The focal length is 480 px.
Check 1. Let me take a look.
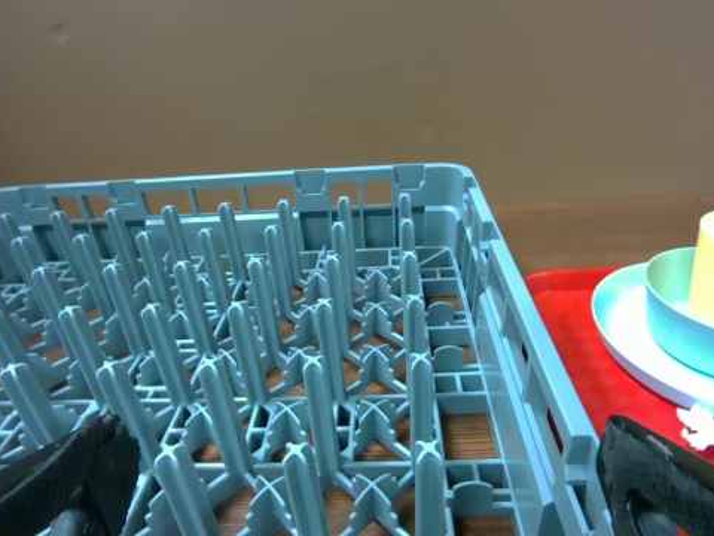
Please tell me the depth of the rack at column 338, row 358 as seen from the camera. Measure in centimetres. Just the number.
29.9

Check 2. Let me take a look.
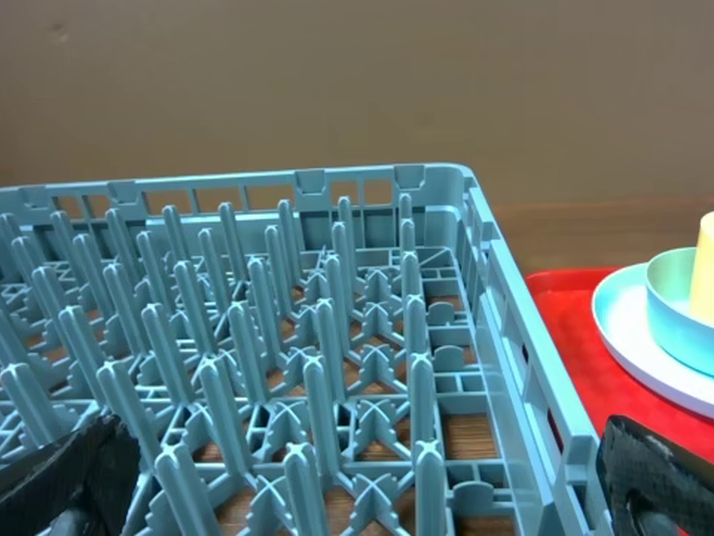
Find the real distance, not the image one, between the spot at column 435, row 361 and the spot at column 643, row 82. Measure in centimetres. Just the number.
43.5

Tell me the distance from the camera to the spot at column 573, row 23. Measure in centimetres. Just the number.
51.2

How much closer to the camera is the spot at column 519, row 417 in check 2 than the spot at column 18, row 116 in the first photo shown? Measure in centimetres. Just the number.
36.8

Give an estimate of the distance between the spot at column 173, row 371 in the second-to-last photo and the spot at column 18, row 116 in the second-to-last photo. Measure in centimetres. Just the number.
47.5

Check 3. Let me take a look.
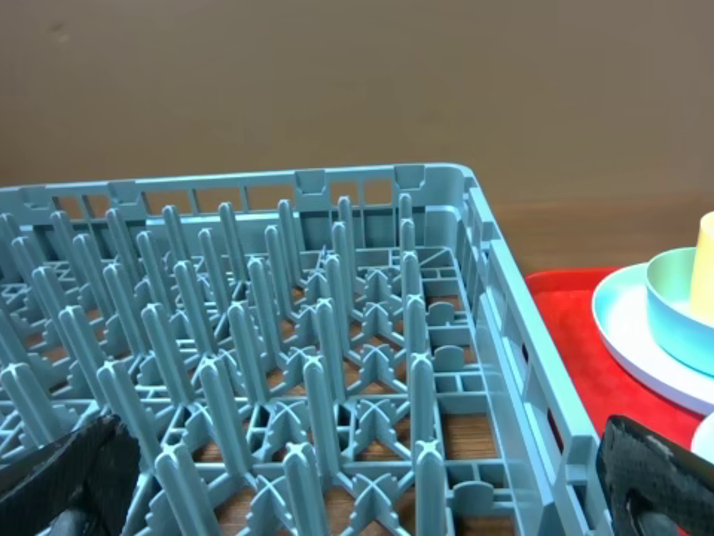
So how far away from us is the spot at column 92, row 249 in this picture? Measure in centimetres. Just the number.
43.1

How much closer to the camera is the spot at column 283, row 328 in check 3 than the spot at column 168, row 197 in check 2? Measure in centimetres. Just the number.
8.8

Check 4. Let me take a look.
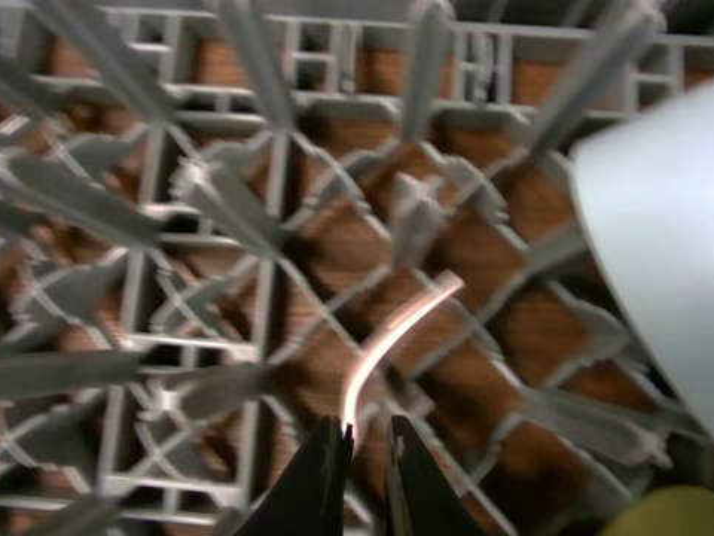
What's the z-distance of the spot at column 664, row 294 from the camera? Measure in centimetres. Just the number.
9.6

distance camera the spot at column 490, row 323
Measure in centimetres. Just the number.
19.6

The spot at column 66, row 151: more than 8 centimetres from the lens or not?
Yes.

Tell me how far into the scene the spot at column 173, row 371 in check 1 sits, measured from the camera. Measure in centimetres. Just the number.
31.3

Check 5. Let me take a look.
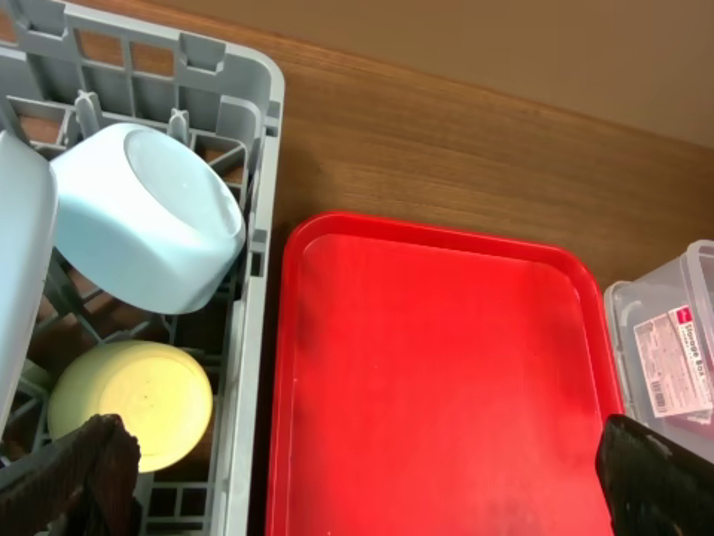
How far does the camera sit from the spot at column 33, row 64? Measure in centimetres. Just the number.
32.9

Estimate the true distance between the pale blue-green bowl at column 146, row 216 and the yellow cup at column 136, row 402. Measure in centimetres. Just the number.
8.9

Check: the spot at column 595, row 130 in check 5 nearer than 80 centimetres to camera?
Yes.

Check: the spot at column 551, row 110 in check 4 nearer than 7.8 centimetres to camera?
No.

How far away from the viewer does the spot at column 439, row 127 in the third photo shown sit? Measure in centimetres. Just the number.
57.2

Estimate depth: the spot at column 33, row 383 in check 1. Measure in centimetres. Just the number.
25.4

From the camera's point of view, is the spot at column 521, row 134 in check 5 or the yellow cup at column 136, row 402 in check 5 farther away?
spot at column 521, row 134 in check 5

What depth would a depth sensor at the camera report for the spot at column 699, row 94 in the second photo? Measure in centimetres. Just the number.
53.9

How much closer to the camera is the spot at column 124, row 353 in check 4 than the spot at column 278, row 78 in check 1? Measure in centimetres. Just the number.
37.8

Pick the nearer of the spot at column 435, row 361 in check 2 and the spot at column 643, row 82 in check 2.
spot at column 435, row 361 in check 2

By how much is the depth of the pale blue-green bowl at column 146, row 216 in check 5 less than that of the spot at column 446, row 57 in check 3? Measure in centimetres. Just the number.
29.5

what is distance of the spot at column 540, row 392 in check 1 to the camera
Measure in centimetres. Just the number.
20.9

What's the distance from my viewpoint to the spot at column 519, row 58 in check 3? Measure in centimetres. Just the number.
53.2

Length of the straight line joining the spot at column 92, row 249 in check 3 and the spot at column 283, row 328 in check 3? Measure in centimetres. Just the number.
18.8

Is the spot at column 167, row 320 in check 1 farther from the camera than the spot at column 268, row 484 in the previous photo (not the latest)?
Yes.

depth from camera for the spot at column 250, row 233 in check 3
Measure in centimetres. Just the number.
48.5

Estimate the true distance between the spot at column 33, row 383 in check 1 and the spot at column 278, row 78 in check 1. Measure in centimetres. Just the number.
41.7

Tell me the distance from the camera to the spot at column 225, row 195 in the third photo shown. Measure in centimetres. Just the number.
48.5

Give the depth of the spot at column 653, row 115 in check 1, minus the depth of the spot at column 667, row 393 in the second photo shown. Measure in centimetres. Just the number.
24.8

